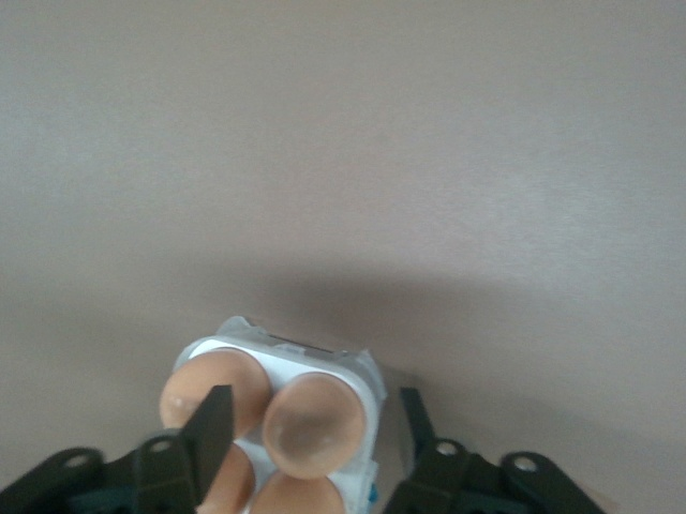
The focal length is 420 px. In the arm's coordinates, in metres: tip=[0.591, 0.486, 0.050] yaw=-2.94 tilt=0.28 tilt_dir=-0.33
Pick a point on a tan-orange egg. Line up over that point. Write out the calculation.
Tan-orange egg: at (313, 428)
Going straight down, the gripper lands at: (322, 404)
Offset right in the picture ≈ -0.003 m
Offset up in the picture ≈ -0.009 m
Picture right, in the arm's axes = (cos(yaw), sin(yaw)) = (cos(-2.94), sin(-2.94)) = (-0.980, -0.200)
Picture up, in the arm's axes = (-sin(yaw), cos(yaw)) = (0.200, -0.980)
Move = offset right · picture right + offset up · picture up = -0.003 · (-0.980, -0.200) + (-0.009) · (0.200, -0.980) = (0.001, 0.009) m
New position = tip + move = (0.591, 0.486) + (0.001, 0.009) = (0.592, 0.495) m
Distance to move = √(0.001² + 0.009²) = 0.009 m
Already lined up (within 0.02 m)? 0.009 < 0.02, so yes
